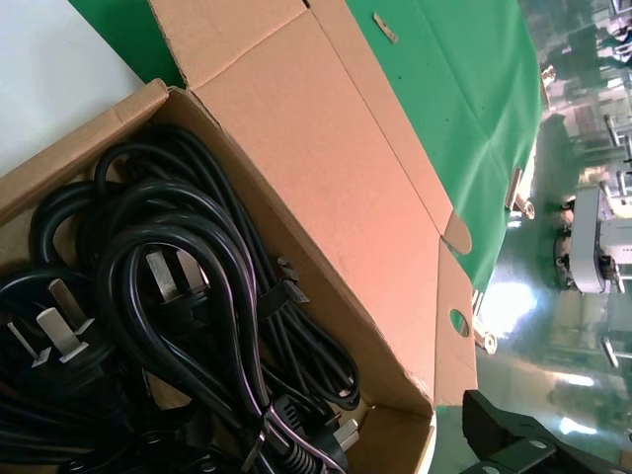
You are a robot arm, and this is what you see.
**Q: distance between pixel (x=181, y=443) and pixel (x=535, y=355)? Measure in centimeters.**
about 300.5 cm

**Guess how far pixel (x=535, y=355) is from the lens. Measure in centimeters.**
about 262.3 cm

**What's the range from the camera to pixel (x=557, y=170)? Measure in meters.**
about 3.235 m

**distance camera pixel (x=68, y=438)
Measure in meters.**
about 0.140 m

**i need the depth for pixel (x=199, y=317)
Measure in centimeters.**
about 15.3 cm

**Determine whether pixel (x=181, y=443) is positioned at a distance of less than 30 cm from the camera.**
yes

